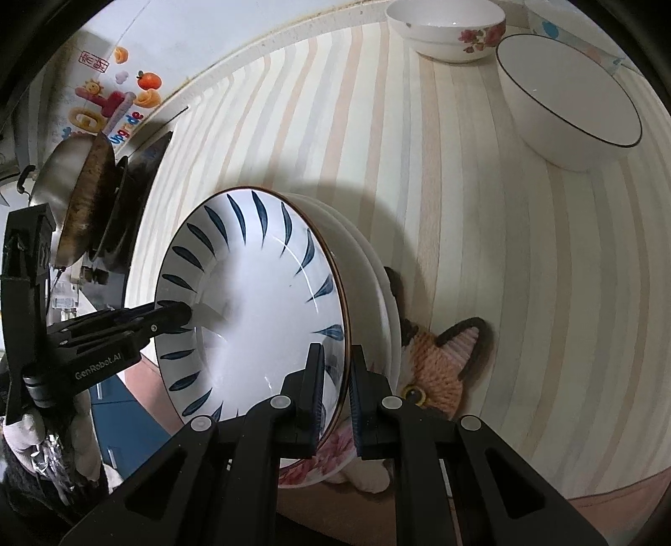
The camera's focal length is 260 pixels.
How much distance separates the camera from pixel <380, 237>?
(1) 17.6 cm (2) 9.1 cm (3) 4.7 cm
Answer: 1
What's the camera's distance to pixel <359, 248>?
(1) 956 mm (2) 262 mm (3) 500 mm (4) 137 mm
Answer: 4
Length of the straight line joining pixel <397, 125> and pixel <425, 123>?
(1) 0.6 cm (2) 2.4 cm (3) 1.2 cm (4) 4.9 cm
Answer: 2
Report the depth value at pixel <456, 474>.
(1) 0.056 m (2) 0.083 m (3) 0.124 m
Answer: 1
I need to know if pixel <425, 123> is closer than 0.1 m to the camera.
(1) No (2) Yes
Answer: 1
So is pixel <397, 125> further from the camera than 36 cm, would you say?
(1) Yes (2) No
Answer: 2
